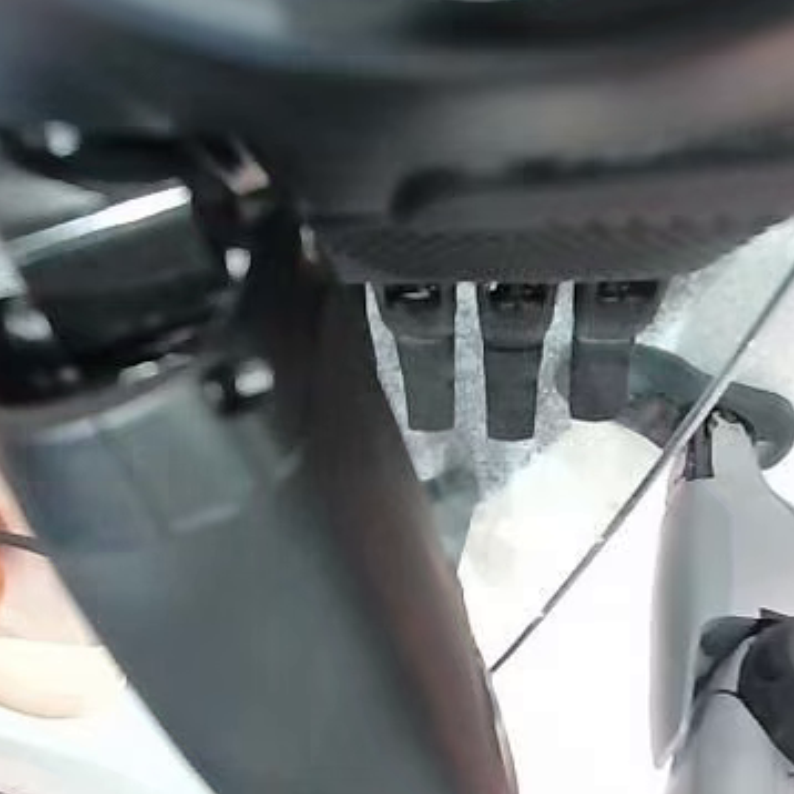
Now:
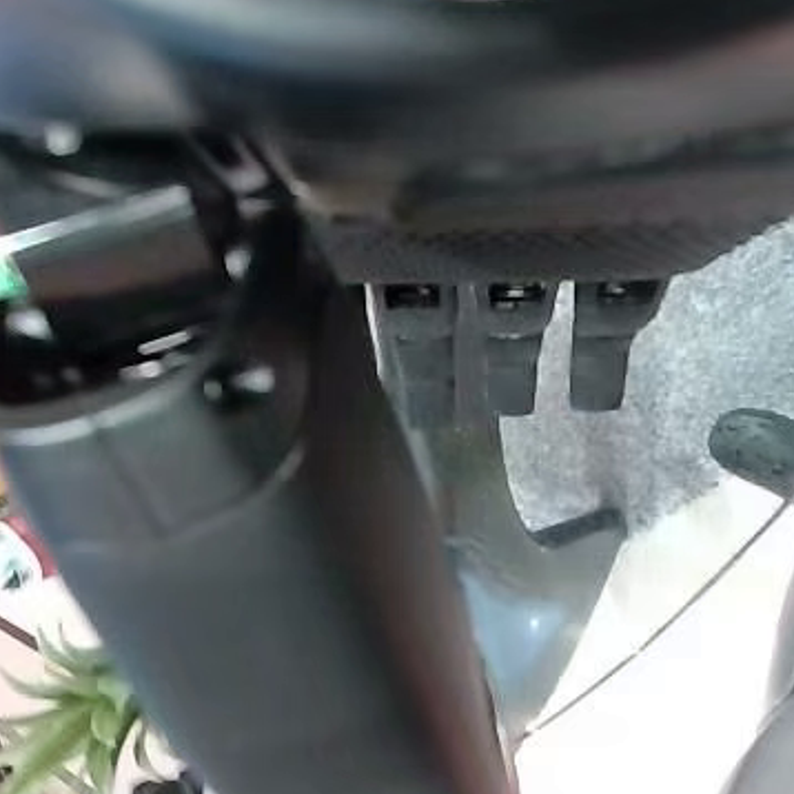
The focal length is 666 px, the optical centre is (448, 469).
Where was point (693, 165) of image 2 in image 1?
on the gripper
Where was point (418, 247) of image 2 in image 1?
on the gripper
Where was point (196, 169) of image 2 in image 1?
on the gripper
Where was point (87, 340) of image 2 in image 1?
on the gripper
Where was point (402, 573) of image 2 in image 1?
on the gripper
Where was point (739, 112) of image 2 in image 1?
on the gripper
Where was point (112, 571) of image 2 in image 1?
on the gripper
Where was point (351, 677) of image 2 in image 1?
on the gripper
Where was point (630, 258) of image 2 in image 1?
on the gripper
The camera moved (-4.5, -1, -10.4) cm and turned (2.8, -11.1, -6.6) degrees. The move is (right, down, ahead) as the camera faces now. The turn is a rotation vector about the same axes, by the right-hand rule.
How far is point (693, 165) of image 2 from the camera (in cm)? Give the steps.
Match in image 1: it moves with the camera, so can't triangulate
Estimated depth ≈ 5.3 cm
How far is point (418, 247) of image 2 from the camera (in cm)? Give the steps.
Match in image 1: it moves with the camera, so can't triangulate
Estimated depth ≈ 7.0 cm
